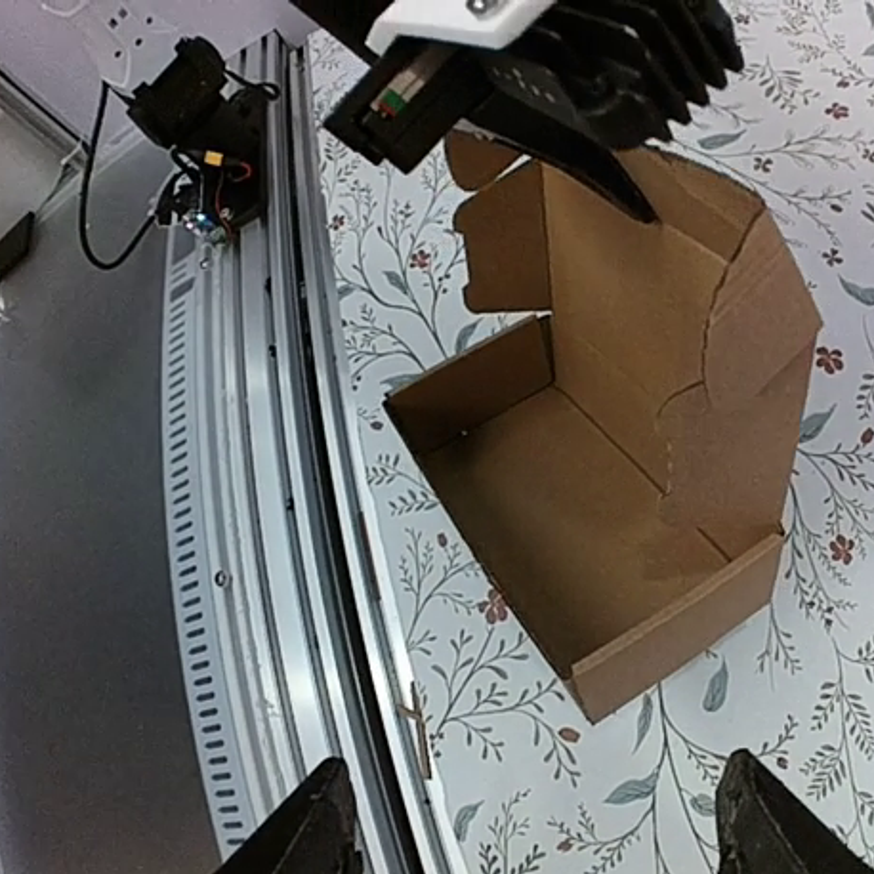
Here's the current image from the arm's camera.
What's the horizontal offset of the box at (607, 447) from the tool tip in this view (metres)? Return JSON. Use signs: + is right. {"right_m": 0.042}
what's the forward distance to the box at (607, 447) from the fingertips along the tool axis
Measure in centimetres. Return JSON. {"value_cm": 24.3}
